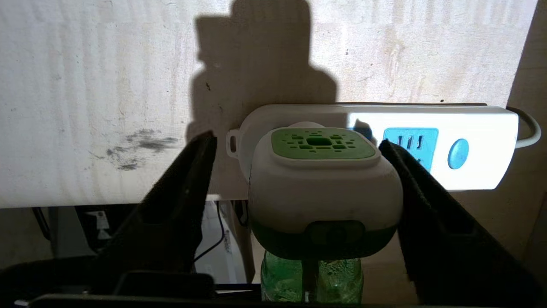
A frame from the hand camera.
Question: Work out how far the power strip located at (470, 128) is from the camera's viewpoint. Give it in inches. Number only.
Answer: 6.5

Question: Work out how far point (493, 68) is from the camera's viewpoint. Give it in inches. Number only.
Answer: 7.1

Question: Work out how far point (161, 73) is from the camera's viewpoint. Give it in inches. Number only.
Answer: 6.8

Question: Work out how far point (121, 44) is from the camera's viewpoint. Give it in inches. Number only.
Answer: 6.5

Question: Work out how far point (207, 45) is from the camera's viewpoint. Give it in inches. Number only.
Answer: 6.7

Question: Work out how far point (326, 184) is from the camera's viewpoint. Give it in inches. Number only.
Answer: 3.2

